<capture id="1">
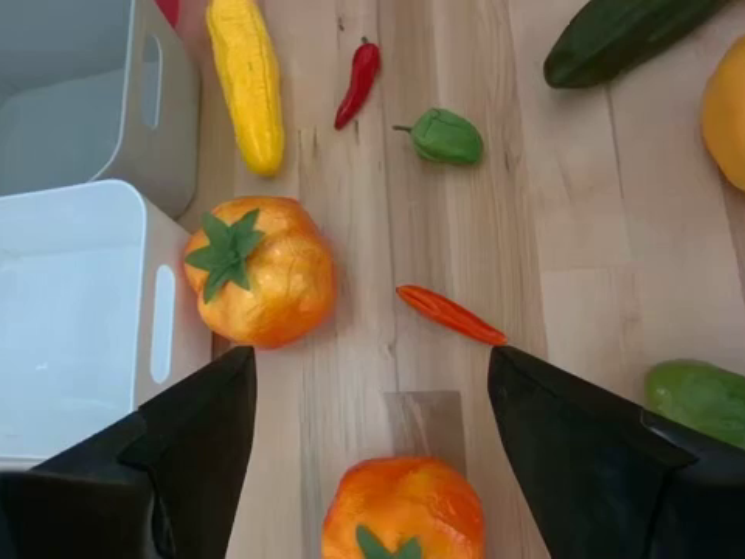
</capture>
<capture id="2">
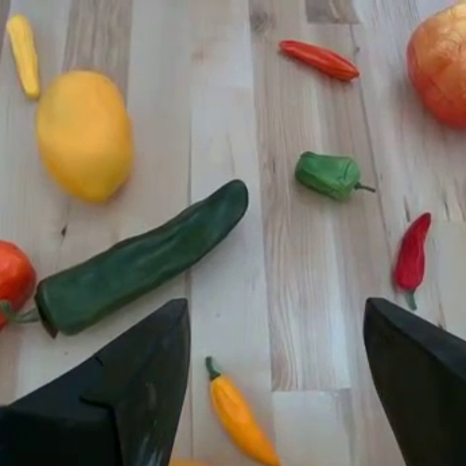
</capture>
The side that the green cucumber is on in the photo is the left.
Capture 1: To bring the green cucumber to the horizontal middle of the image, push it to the left.
